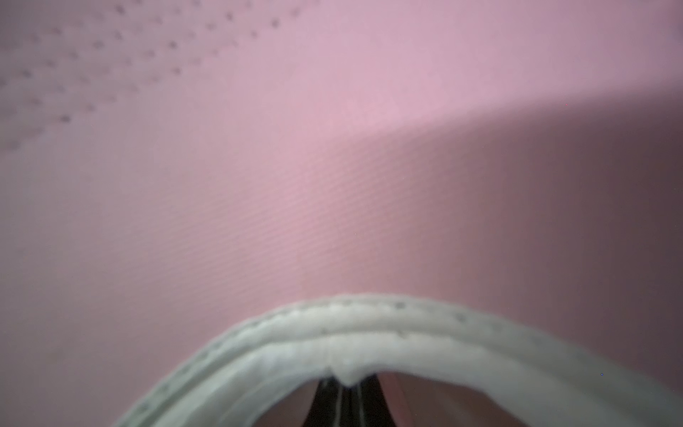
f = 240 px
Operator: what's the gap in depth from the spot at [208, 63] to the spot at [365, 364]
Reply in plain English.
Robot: by 0.033 metres
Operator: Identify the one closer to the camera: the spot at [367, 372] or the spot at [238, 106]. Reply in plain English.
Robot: The spot at [238, 106] is closest.
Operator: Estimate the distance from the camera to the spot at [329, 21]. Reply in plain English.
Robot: It's roughly 0.047 metres from the lens.
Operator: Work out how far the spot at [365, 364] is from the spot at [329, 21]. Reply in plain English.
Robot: Estimated: 0.087 metres.
